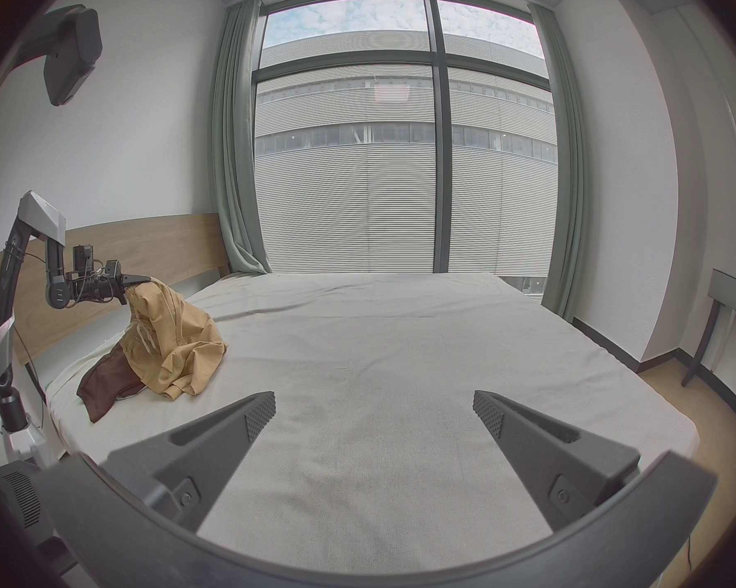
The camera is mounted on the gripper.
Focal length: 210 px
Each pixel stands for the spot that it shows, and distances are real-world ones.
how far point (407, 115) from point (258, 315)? ~158.9 cm
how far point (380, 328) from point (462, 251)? ~102.2 cm
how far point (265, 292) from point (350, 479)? ~103.6 cm
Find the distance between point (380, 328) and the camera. ~72.6 cm
